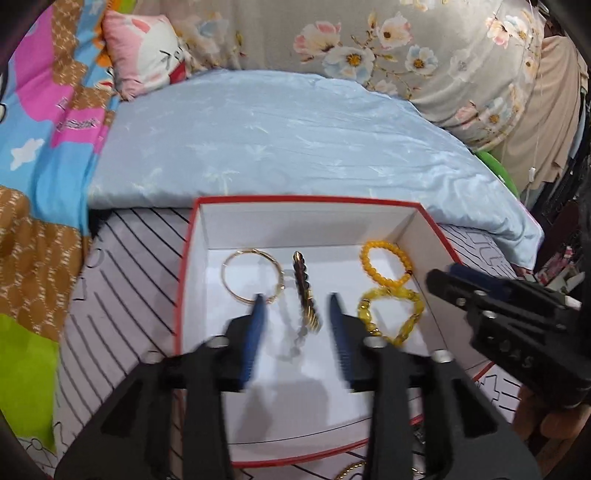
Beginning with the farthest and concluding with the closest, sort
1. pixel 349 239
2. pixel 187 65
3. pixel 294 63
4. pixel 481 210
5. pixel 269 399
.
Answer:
pixel 294 63 → pixel 187 65 → pixel 481 210 → pixel 349 239 → pixel 269 399

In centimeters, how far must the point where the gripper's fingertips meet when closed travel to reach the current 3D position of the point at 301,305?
5.6

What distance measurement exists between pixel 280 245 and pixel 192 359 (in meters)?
0.166

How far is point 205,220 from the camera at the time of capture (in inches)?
7.27

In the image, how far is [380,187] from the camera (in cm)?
28.2

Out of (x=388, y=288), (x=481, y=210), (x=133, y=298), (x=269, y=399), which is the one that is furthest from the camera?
(x=481, y=210)

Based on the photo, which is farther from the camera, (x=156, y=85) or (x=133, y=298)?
(x=156, y=85)

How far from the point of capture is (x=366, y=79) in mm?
792

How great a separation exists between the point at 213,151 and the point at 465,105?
1.178 metres

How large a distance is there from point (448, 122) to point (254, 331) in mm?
1258

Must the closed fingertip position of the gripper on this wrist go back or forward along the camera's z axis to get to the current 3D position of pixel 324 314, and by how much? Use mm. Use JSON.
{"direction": "forward", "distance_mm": 57}

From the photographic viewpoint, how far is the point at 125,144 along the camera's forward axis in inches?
10.14

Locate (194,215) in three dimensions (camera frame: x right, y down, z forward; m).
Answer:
(-0.076, -0.018, 0.158)

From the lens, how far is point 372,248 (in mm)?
250

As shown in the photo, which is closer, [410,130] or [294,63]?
[410,130]

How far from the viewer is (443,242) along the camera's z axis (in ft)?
0.629

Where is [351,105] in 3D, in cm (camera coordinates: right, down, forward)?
(18.1, -43.3, 62.6)

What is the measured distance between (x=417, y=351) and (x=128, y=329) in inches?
10.00

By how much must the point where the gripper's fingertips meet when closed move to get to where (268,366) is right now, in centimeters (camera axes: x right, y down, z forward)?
(-2.0, 6.0, 2.0)

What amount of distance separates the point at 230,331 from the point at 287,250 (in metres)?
0.145

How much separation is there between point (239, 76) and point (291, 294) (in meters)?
0.797

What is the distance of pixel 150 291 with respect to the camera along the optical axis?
0.168 meters

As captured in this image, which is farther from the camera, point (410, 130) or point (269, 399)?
point (410, 130)

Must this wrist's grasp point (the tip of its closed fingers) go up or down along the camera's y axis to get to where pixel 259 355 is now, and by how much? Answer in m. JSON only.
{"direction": "down", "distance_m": 0.053}

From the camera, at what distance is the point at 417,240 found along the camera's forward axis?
0.752 ft

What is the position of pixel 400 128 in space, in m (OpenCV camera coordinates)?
(0.315, -0.333, 0.571)

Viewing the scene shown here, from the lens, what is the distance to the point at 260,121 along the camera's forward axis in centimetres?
36.8
